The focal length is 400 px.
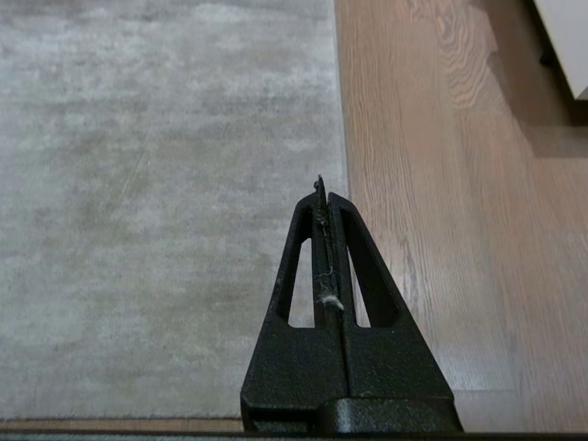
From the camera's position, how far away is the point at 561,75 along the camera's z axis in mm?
988

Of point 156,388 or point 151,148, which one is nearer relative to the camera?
point 156,388

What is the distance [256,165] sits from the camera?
0.845 metres

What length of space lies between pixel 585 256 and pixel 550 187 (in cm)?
16.0

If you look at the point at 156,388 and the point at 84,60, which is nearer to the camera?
the point at 156,388

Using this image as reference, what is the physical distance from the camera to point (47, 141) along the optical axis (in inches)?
33.86

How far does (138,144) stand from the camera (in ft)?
2.827

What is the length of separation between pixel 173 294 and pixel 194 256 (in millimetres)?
82

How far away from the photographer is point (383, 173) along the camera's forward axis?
85.3cm

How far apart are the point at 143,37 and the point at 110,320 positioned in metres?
0.712

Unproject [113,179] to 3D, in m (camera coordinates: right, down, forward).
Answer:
(-0.380, -0.086, 0.825)

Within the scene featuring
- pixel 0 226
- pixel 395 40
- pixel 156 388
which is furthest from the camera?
pixel 395 40

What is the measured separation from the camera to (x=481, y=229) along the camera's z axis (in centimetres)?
79.9

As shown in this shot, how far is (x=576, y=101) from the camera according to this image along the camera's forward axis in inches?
37.27

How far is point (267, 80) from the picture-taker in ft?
3.118

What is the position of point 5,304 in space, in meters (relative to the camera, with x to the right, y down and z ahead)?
(-0.532, 0.155, 0.713)

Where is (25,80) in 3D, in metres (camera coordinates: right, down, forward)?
(-0.641, -0.334, 0.932)

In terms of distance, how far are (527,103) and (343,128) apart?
1.485ft

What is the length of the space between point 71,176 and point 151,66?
1.107 ft

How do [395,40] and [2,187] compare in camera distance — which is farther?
[395,40]

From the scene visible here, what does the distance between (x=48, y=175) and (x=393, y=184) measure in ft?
2.395

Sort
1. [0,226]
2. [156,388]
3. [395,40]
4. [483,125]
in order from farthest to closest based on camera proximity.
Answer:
[395,40], [483,125], [0,226], [156,388]

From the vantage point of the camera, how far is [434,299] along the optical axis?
0.735 m
